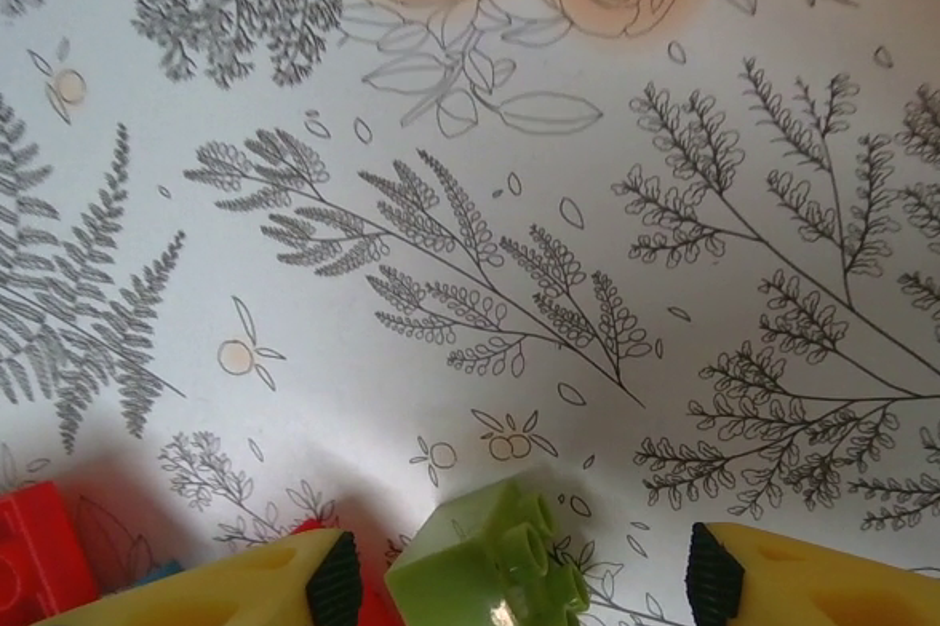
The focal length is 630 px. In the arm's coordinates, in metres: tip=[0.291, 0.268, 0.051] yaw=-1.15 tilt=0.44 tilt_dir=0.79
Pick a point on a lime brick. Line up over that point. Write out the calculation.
Lime brick: at (481, 596)
Going straight down, the gripper lands at: (544, 499)
Error right in the image ≈ -0.008 m
Error up in the image ≈ -0.010 m
Image right, in the arm's axes = (cos(yaw), sin(yaw)) = (cos(-1.15), sin(-1.15)) = (0.408, -0.913)
Image up, in the arm's axes = (-sin(yaw), cos(yaw)) = (0.913, 0.408)
Move = error right × image right + error up × image up = -0.008 × (0.408, -0.913) + (-0.010) × (0.913, 0.408) = (-0.012, 0.003) m
New position = tip + move = (0.291, 0.268) + (-0.012, 0.003) = (0.279, 0.271) m
Distance to move = √((-0.012)² + 0.003²) = 0.012 m
Lined up already (within 0.02 m)? 0.012 < 0.02, so yes
